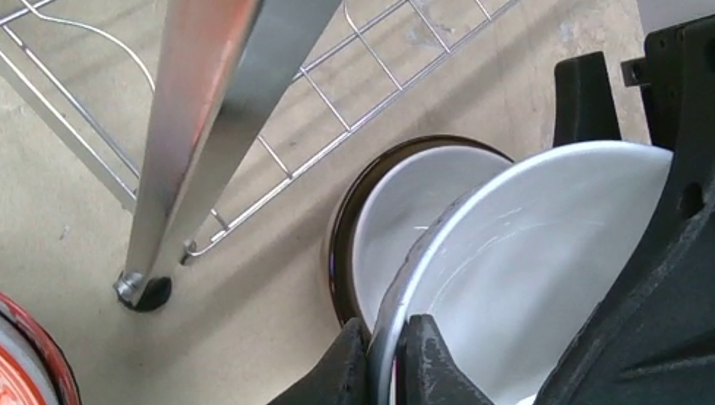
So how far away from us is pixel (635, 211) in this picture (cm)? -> about 15.4 centimeters
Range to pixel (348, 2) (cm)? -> about 37.8 centimeters
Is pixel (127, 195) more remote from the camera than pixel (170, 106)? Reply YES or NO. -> YES
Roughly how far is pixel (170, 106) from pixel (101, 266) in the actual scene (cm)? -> about 23.0 centimeters
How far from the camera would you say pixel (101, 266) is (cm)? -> about 30.0 centimeters
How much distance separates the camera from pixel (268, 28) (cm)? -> about 6.6 centimeters
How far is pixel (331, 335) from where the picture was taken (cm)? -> about 33.0 centimeters
